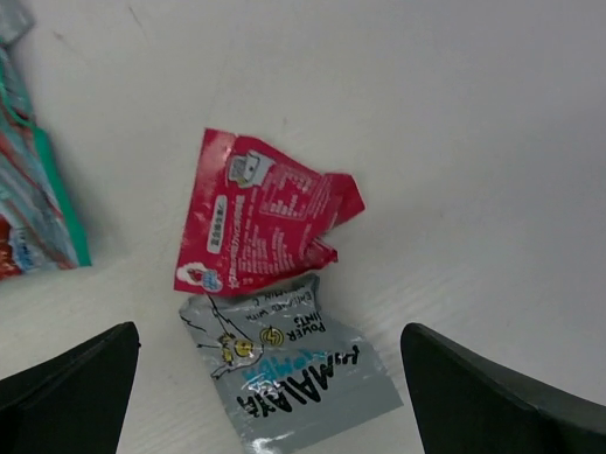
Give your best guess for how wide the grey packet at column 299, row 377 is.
8.1 centimetres

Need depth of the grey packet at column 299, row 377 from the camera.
24.9 centimetres

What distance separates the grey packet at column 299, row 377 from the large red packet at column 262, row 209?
9.3 centimetres

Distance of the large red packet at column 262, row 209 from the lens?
22.5 centimetres

